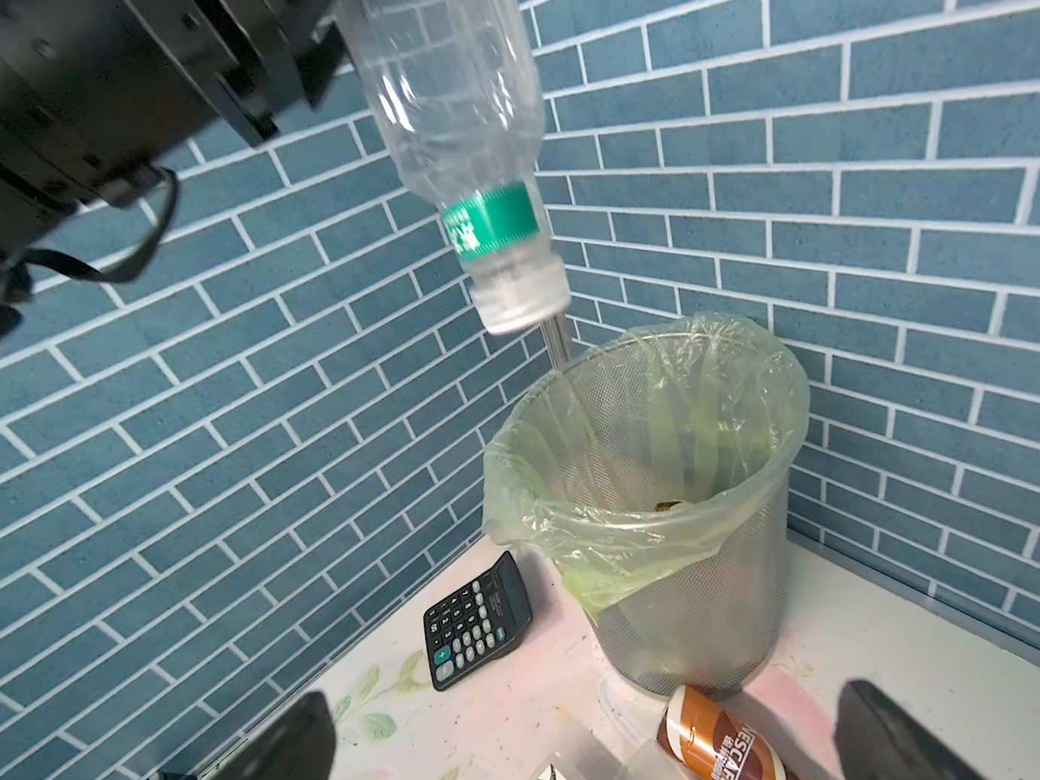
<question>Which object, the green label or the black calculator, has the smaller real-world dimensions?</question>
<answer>green label</answer>
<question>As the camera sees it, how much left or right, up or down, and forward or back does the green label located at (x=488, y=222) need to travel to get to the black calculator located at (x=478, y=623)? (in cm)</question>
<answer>9.4 left, then 31.2 down, then 45.6 forward</answer>
